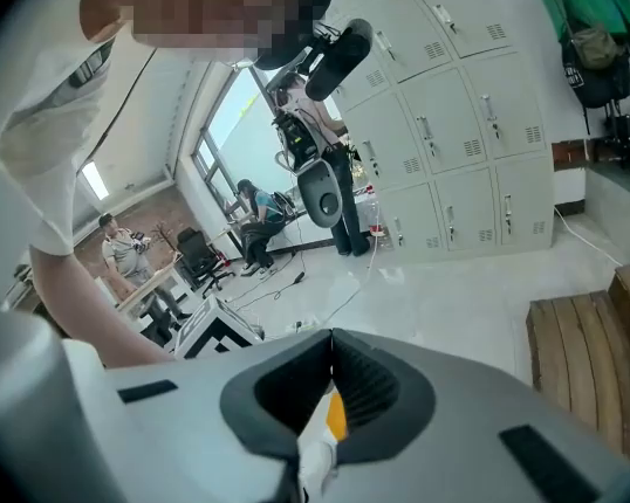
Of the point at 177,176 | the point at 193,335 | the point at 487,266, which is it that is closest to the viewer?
the point at 193,335

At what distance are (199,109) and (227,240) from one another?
8.514 feet

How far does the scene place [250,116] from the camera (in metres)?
1.965

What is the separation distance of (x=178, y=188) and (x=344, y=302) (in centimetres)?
502.1

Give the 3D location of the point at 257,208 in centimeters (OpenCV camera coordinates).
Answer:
(-76.2, -55.3, 223.4)

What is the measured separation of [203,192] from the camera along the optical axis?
347.3 centimetres

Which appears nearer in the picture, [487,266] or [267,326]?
[487,266]

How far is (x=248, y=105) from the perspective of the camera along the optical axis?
1876 mm

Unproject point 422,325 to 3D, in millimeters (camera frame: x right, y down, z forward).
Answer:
(470, 338, 673)

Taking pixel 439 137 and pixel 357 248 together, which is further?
pixel 357 248

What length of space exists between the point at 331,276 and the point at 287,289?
0.472 meters

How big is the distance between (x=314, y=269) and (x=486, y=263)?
1.376 m

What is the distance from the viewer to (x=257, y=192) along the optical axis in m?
2.170

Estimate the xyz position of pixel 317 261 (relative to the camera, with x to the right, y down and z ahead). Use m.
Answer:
(0.029, 0.104, 1.835)

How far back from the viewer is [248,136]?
217.3cm

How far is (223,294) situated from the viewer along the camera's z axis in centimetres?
246.6

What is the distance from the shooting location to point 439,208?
0.767 m

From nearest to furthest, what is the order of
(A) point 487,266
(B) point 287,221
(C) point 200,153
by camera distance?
(A) point 487,266 < (B) point 287,221 < (C) point 200,153

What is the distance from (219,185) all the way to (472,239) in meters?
4.032

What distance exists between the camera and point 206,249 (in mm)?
2962

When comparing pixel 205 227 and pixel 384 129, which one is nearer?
pixel 384 129

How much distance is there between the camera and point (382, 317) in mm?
840

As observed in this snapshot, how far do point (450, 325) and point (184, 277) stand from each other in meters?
4.547
